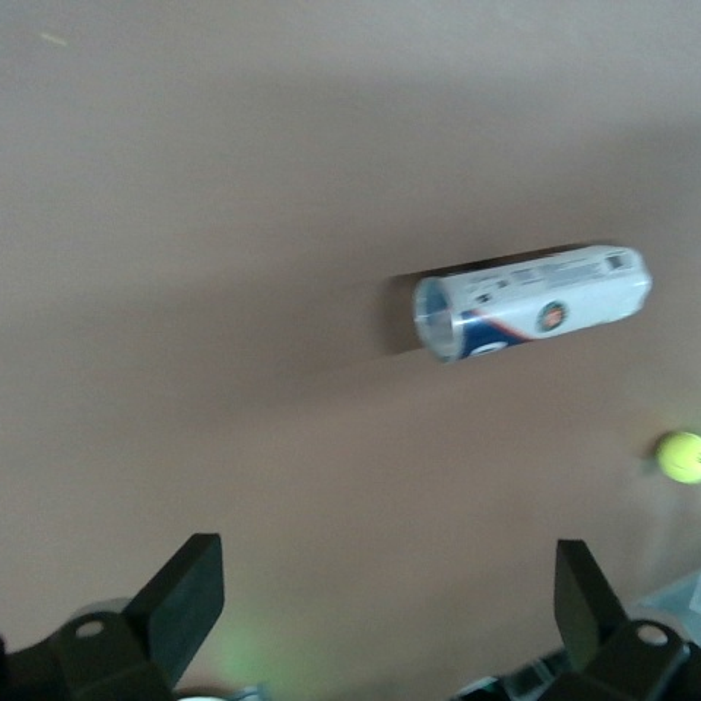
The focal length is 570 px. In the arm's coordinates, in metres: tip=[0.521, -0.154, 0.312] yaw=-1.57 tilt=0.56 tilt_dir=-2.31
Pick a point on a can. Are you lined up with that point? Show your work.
Can: pixel (476, 313)
Where the gripper would land: (229, 272)
Offset right in the image ≈ 0.176 m
Offset up in the image ≈ -0.041 m
Image right, in the arm's axes = (cos(yaw), sin(yaw)) = (cos(-1.57), sin(-1.57)) = (0.001, -1.000)
Image up, in the arm's axes = (-sin(yaw), cos(yaw)) = (1.000, 0.001)
Move = offset right * image right + offset up * image up = 0.176 * (0.001, -1.000) + (-0.041) * (1.000, 0.001) = (-0.041, -0.176) m
Target = tip + move = (0.521, -0.154) + (-0.041, -0.176) = (0.480, -0.330) m
Length of the move = sqrt((-0.041)^2 + (-0.176)^2) = 0.181 m
Lined up (within 0.02 m)? 0.181 >= 0.02, so no
